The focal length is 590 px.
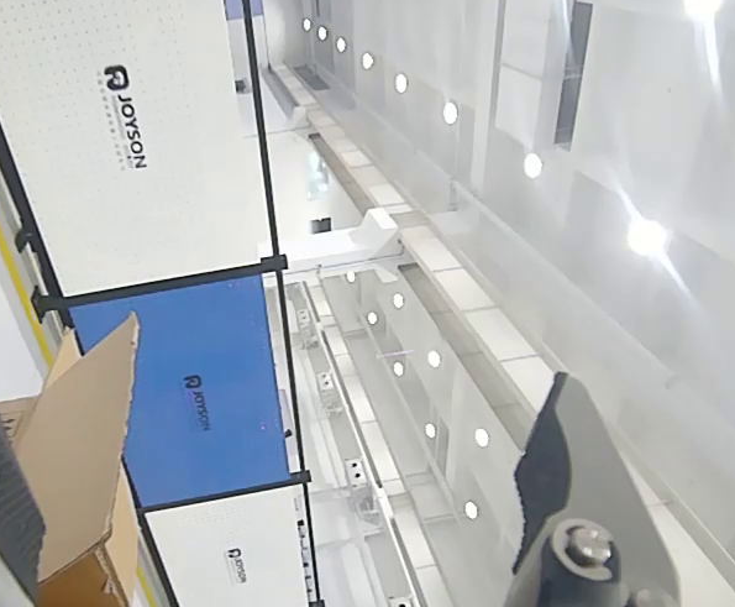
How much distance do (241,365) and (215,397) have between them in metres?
0.25

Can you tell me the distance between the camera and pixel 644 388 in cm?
611.8

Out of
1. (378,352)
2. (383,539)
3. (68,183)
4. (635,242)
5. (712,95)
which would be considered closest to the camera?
(68,183)

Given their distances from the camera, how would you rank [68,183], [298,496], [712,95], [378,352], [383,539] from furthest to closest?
1. [378,352]
2. [383,539]
3. [712,95]
4. [298,496]
5. [68,183]

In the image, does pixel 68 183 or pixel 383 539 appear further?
pixel 383 539

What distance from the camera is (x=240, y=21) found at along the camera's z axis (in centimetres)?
227.5

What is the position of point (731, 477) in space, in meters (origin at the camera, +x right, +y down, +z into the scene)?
(3.102, 1.505, 5.443)

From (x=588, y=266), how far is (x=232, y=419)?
453.7 centimetres

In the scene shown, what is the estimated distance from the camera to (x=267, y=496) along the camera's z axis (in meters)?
3.63

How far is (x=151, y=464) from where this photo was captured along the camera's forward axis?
325.1 cm

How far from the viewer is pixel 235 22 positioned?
227.4 centimetres

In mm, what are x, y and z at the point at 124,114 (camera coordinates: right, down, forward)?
(-969, -769, 2295)

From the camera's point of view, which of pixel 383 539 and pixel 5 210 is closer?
pixel 5 210

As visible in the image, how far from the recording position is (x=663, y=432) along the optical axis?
237.15 inches

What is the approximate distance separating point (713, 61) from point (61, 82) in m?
4.69

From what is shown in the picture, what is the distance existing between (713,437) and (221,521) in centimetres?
432.9

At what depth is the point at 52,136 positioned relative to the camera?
2248 mm

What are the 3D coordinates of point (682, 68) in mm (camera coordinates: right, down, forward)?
(2431, -1827, 5129)

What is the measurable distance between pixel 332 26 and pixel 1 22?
28.060ft

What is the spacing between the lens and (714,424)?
5506 millimetres

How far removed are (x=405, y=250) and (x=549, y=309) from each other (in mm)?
2133

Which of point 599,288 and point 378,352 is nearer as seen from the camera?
point 599,288

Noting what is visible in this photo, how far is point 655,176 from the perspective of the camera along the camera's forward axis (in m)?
5.60
